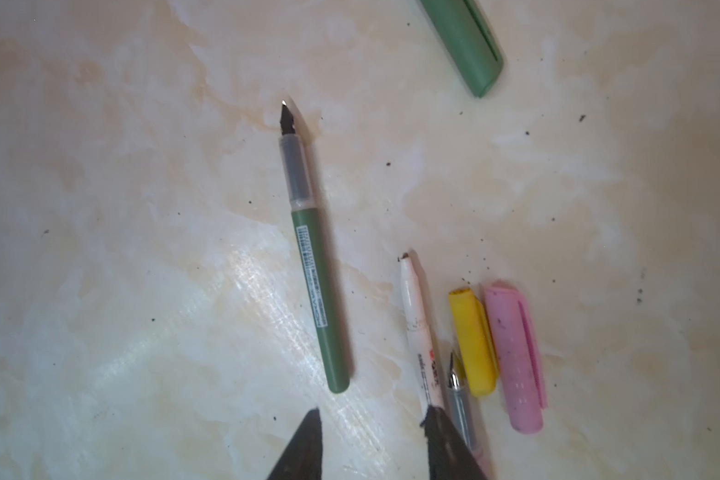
* **end effector to the yellow cap near <468, 311> axial:** 4.2 centimeters
* **fingers to the dark green pen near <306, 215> forward along the tool axis:** 6.4 centimeters
* **required lateral move for the dark green pen:** left
* **end effector line-up move for the yellow cap near <468, 311>:** 4.1 centimeters to the right, 0.8 centimeters up
* **distance, fingertips to the dark green cap near <449, 4>:** 14.4 centimeters
